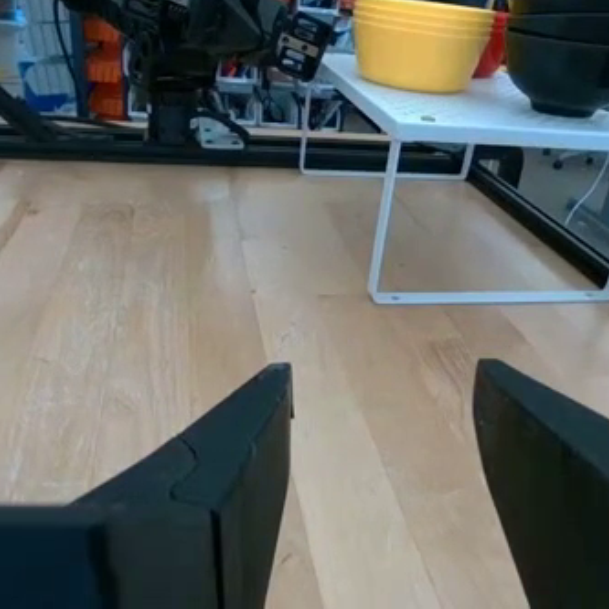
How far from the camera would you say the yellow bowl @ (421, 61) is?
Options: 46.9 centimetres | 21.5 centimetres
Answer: 46.9 centimetres
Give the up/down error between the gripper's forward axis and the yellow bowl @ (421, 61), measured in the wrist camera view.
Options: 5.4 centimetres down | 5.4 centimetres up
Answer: 5.4 centimetres up
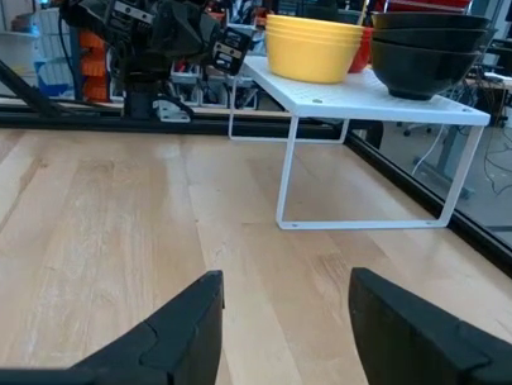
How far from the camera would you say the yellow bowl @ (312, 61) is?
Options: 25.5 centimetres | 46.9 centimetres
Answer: 46.9 centimetres
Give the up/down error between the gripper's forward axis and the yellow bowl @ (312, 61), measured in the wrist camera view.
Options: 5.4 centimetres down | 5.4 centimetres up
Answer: 5.4 centimetres up
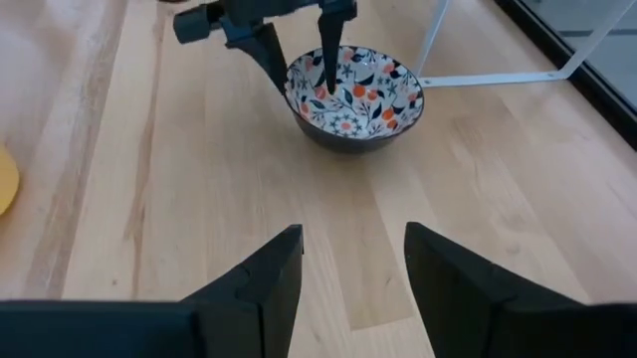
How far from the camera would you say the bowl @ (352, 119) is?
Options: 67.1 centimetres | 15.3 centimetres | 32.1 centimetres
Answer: 32.1 centimetres
